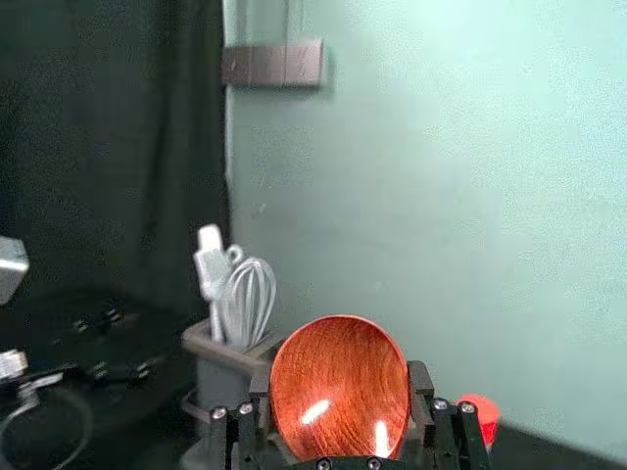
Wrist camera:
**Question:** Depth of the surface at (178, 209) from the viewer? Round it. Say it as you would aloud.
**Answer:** Ninety-five centimetres

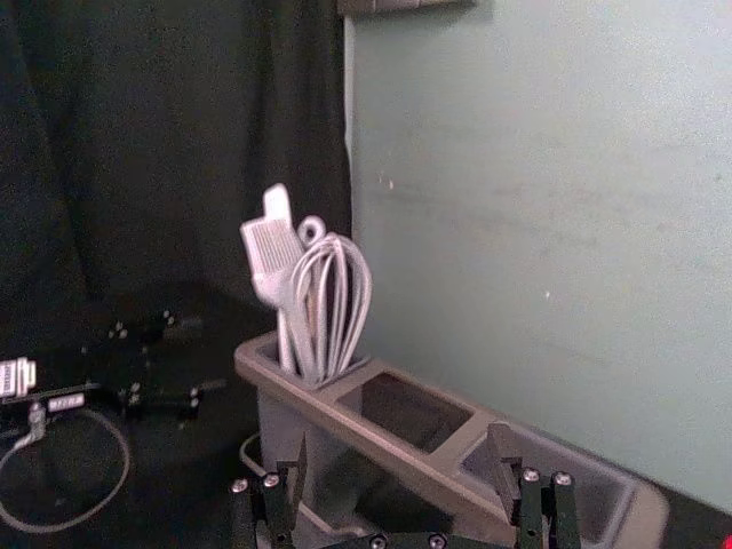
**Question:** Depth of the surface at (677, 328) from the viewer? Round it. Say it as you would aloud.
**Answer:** Sixty-three centimetres

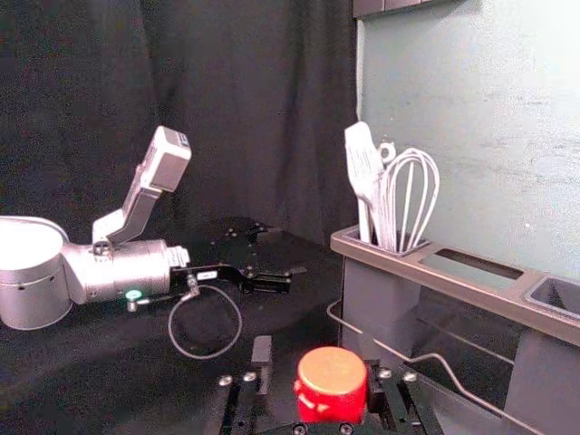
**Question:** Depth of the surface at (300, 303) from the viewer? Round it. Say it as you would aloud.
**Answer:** Fifty-two centimetres

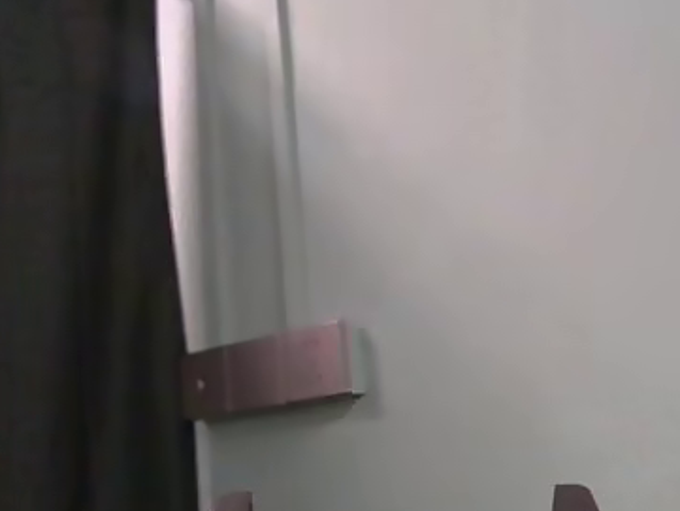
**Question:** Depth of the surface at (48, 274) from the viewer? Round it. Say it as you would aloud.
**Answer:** Ninety-four centimetres

